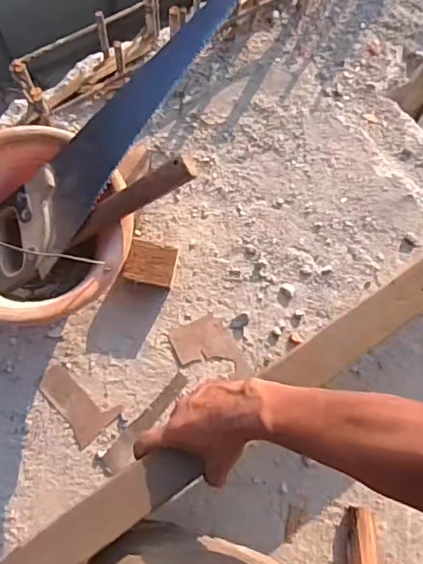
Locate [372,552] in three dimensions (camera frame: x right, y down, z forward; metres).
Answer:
(0.192, 0.321, 0.729)

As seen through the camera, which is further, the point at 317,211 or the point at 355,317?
the point at 317,211

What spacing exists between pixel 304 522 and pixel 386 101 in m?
0.666

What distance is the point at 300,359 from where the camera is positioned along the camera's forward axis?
658mm

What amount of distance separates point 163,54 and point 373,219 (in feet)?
1.401

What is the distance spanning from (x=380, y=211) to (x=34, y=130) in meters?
0.532

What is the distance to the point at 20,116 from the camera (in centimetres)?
90.7

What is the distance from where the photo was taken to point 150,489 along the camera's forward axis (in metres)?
0.622

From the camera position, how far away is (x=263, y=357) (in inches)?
31.12

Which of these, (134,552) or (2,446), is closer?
(134,552)

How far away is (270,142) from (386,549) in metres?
0.582

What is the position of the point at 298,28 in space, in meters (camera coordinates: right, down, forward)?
(0.160, -0.464, 0.940)

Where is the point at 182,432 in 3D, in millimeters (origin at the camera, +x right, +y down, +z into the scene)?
(-34, 157, 603)

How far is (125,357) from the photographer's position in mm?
783

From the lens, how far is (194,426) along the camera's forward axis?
1.943ft

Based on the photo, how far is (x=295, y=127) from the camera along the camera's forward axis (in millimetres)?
880

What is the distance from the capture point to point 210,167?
862 mm

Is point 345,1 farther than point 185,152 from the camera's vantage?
Yes

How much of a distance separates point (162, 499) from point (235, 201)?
439 millimetres

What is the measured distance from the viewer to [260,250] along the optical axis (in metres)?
0.830

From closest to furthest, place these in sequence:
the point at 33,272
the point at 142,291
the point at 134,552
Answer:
the point at 134,552
the point at 33,272
the point at 142,291

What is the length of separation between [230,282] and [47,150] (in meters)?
0.329

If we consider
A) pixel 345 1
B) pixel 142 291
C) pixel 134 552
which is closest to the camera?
pixel 134 552
